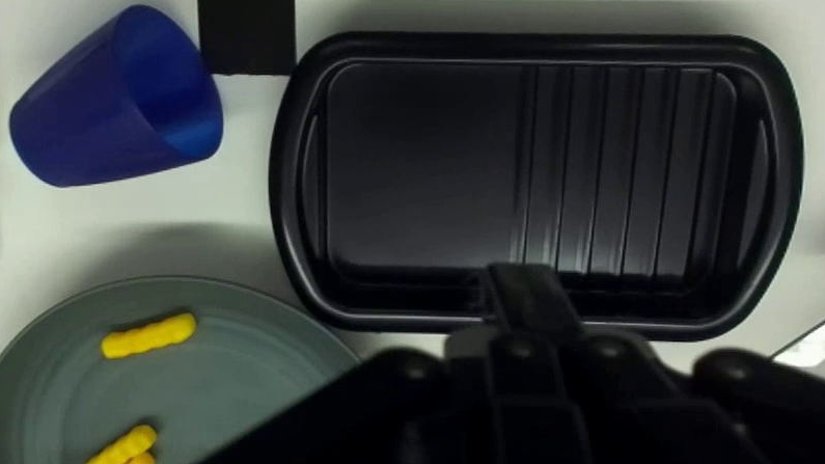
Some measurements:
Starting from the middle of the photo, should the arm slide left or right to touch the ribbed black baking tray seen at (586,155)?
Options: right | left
right
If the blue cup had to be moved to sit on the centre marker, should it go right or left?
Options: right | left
right
